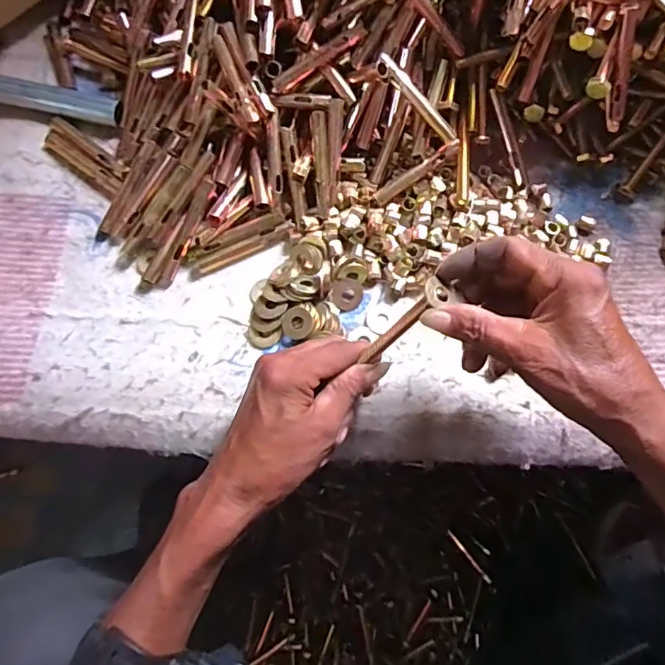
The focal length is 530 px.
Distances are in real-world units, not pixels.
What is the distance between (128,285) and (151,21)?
230 millimetres

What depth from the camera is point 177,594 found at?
12.63 inches

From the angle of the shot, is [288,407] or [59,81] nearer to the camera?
[288,407]

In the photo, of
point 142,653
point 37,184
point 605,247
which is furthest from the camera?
point 37,184

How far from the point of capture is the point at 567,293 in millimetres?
271

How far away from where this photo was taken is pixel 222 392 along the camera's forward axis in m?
0.41

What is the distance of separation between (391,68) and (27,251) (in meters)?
0.33

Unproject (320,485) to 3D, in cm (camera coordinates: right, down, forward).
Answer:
(-1.3, 20.8, 76.1)

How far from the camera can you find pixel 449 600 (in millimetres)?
726

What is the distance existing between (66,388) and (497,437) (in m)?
0.32

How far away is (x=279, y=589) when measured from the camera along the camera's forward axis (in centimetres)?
77.3

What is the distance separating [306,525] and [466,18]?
647 millimetres

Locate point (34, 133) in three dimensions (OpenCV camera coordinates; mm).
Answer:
(-256, -175, 468)

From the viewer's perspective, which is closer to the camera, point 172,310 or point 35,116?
point 172,310

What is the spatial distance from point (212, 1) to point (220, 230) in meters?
0.19

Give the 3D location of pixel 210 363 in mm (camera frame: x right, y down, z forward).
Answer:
(-91, 22, 416)

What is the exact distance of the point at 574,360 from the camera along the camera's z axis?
265mm

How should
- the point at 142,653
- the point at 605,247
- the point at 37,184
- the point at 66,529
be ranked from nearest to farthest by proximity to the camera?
the point at 142,653
the point at 605,247
the point at 37,184
the point at 66,529

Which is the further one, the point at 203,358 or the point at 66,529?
the point at 66,529

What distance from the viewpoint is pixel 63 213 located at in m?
0.46

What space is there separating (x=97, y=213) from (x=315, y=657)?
0.62 m

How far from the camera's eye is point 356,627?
2.388 ft

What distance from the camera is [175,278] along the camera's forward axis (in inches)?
17.18
